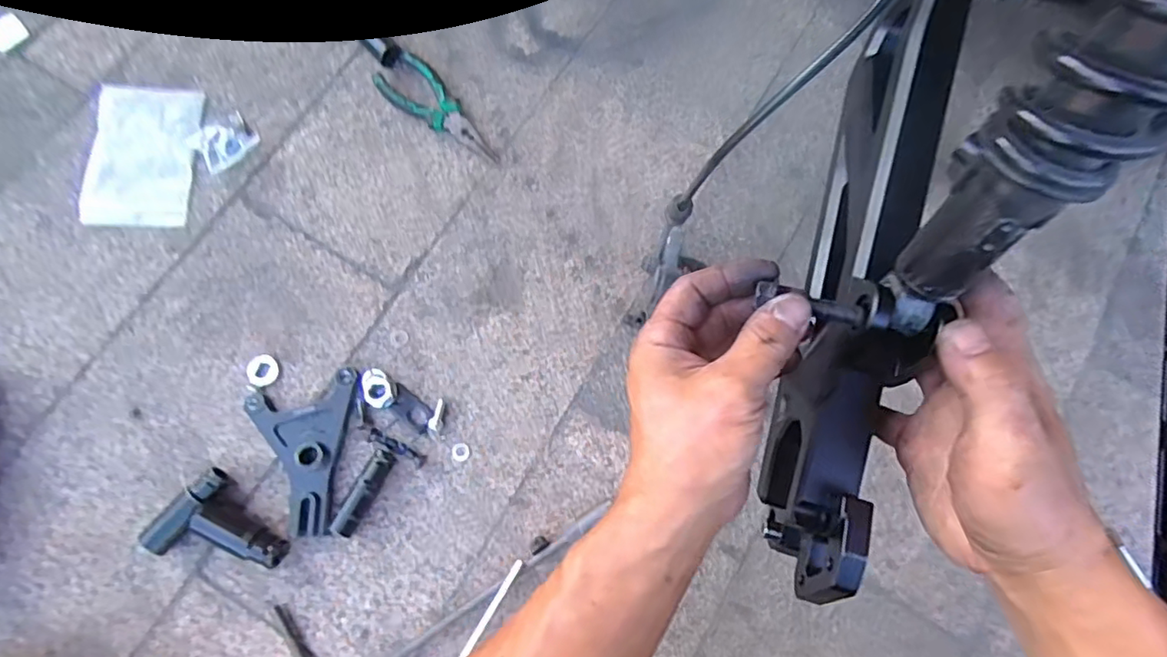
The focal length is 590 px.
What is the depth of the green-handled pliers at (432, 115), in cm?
61.4
